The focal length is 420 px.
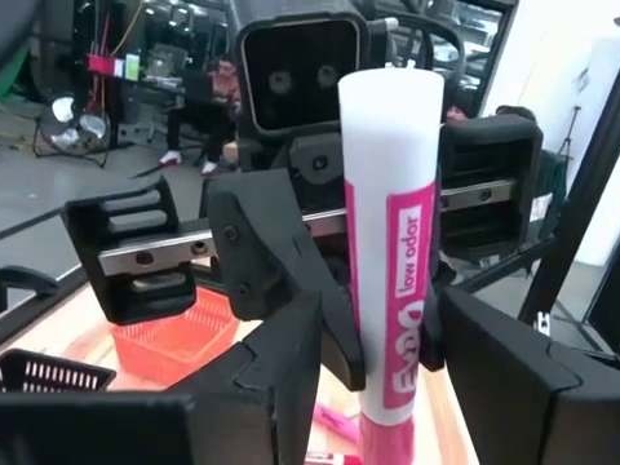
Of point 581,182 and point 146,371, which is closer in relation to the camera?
point 146,371

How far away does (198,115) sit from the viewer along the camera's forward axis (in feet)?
13.510

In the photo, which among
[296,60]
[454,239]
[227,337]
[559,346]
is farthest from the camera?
[227,337]

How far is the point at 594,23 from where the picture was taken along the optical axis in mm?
3562

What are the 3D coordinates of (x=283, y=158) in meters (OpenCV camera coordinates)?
(-0.010, -0.029, 0.169)

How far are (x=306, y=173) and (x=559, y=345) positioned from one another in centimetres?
11.3

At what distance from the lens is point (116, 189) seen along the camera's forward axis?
0.153 metres

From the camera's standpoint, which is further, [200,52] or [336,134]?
[200,52]

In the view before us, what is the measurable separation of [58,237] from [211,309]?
8.010ft

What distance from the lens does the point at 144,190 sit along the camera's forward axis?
154 mm

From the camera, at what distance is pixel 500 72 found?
3.986 meters

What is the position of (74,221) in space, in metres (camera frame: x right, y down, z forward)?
(-0.079, -0.004, 0.148)

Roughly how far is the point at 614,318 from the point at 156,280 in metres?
3.249

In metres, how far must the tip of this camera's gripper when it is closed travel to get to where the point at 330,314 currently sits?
0.014

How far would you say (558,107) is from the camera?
3.833 m

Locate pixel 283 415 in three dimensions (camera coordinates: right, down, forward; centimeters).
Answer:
(-0.4, 2.9, 6.6)

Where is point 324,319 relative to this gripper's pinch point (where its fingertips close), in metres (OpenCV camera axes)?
(-0.016, 0.002, 0.000)

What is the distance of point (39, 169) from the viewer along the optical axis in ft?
11.957

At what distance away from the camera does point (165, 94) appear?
4.187 meters

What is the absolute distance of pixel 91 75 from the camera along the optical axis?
3899 millimetres

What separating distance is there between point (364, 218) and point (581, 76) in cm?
463.3

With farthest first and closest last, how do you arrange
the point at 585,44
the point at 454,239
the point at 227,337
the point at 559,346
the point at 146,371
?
the point at 585,44 → the point at 227,337 → the point at 146,371 → the point at 454,239 → the point at 559,346

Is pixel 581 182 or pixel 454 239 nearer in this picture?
pixel 454 239

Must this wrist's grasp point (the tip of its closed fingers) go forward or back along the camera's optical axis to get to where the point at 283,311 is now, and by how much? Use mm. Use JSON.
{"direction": "back", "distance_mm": 18}

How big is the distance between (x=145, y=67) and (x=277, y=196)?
430.9 centimetres

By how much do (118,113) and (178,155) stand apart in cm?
64.9

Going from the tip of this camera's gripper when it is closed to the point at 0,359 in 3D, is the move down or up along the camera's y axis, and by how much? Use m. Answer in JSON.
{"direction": "down", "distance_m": 0.107}
